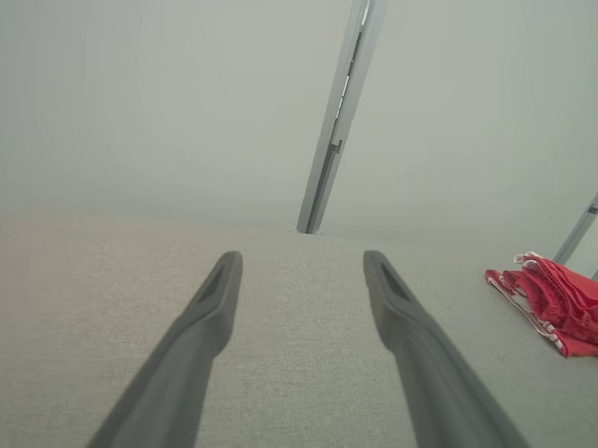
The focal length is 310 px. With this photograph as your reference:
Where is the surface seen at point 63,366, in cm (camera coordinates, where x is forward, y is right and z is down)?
(22.8, -17.5, 10.6)

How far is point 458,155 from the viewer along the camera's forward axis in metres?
0.827

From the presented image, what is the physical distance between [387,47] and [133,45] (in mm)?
522

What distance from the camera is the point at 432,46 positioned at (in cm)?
68.7

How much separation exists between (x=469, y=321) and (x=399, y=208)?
0.512m

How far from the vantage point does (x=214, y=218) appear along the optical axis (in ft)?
2.487

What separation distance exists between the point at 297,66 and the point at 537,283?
0.584 metres

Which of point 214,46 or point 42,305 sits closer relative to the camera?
point 42,305

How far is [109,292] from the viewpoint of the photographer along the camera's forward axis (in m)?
0.306

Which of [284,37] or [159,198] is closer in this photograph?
[284,37]

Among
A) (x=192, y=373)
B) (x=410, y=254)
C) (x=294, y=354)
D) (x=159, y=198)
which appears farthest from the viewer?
(x=159, y=198)

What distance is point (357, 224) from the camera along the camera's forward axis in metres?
0.870

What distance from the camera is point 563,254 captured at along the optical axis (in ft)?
3.406

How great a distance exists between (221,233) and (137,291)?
17.4 cm

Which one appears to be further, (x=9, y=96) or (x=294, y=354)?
(x=9, y=96)

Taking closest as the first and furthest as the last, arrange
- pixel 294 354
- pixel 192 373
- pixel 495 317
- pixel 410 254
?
1. pixel 192 373
2. pixel 294 354
3. pixel 495 317
4. pixel 410 254

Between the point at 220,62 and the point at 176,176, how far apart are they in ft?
0.860

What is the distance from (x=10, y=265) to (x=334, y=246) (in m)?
0.410

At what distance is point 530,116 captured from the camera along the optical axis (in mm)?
810

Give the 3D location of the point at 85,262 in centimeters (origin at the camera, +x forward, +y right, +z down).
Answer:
(34.1, -23.5, 4.2)

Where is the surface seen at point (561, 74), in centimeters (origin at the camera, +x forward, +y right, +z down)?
(76.9, 70.2, -40.1)

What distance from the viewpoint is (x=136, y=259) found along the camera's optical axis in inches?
14.27

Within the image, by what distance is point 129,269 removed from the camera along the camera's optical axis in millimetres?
344
